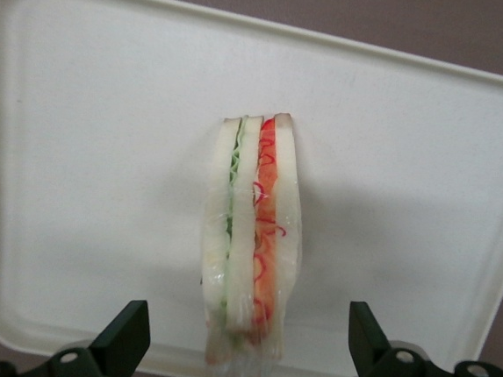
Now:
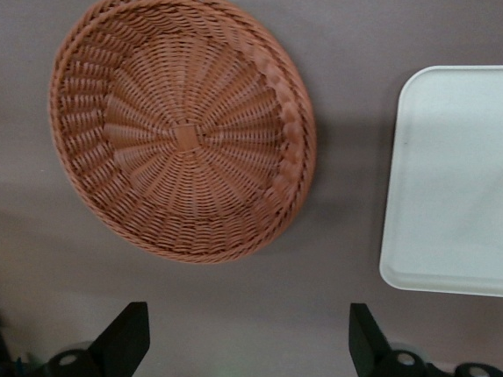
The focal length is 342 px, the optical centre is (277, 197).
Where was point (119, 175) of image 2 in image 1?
out of view
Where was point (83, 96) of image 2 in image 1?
out of view
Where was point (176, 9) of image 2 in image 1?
out of view
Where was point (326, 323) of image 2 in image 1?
out of view
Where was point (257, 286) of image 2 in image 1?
out of view
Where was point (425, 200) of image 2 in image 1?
[58, 205]
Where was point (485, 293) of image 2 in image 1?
[156, 369]
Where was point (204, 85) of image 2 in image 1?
out of view
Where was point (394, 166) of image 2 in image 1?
[2, 139]
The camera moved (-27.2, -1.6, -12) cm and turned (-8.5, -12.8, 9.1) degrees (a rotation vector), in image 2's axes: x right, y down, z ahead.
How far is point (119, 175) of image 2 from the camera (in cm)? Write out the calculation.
Match in image 1: out of view, so can't triangulate
Depth ≈ 42.8 cm
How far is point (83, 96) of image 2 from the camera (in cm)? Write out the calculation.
Match in image 1: out of view, so can't triangulate
Depth ≈ 37.6 cm
